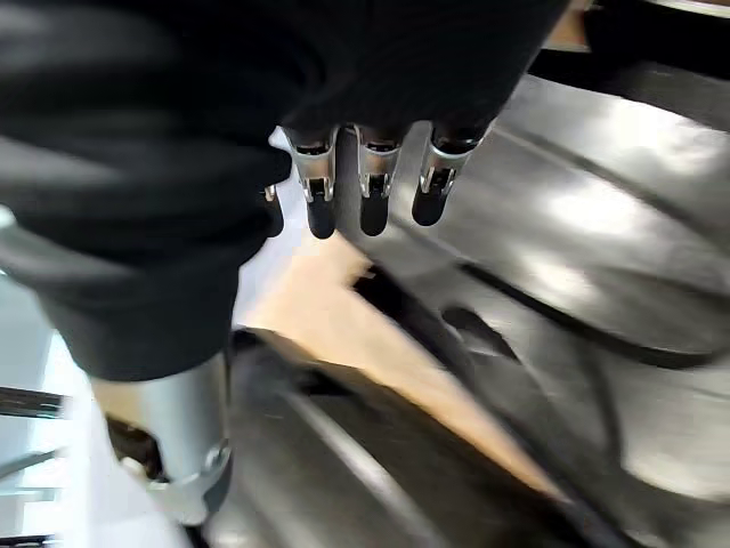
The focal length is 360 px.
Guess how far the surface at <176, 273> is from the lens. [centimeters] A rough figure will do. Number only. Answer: 6
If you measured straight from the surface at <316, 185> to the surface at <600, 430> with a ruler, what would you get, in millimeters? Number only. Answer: 223
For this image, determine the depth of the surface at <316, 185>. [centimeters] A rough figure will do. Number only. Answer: 15
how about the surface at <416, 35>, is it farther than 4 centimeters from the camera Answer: Yes
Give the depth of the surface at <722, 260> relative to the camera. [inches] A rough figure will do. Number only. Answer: 8
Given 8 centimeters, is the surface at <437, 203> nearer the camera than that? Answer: No
